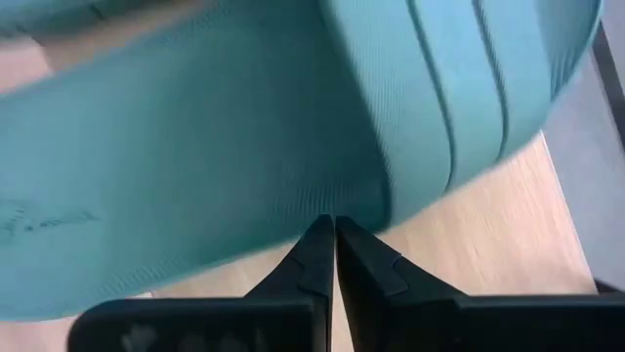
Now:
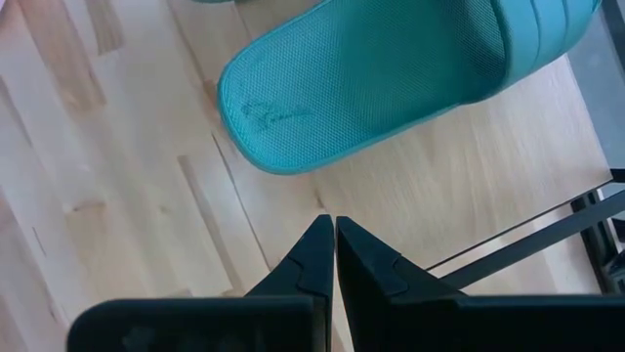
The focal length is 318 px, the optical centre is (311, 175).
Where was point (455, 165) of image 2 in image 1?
hidden
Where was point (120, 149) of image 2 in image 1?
out of view
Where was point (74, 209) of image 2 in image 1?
out of view
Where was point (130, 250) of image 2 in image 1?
out of view
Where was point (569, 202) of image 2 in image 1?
hidden
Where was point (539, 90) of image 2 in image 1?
[500, 172]
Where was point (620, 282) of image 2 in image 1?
out of view
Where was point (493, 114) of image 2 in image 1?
[434, 208]
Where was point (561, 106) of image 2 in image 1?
[529, 194]
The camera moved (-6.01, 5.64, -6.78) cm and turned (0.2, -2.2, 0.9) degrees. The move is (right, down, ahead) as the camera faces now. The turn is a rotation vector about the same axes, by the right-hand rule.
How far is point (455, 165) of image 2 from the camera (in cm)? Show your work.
Same point in image 1: hidden, so can't triangulate
Depth ≈ 21.3 cm
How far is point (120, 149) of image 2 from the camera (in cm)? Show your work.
Same point in image 1: out of view, so can't triangulate
Depth ≈ 33.4 cm
